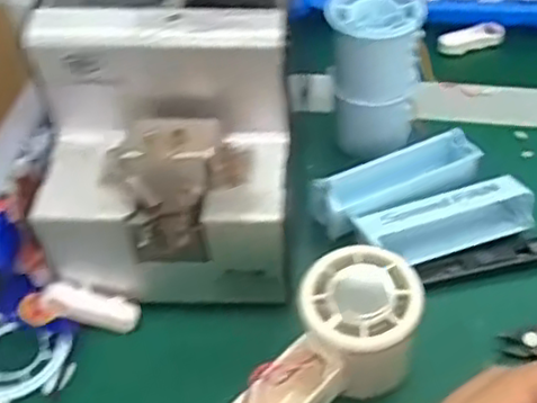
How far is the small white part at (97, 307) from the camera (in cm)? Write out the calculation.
Opposite edges: (41, 294), (140, 319)
Physical span: about 5.5 cm
Span in the image = sqrt((140 - 41)^2 + (319 - 294)^2) = 102 px
Focal length: about 750 px
Depth = focal length * physical span / span in the image = 750 * 5.5 / 102 = 40.4 cm
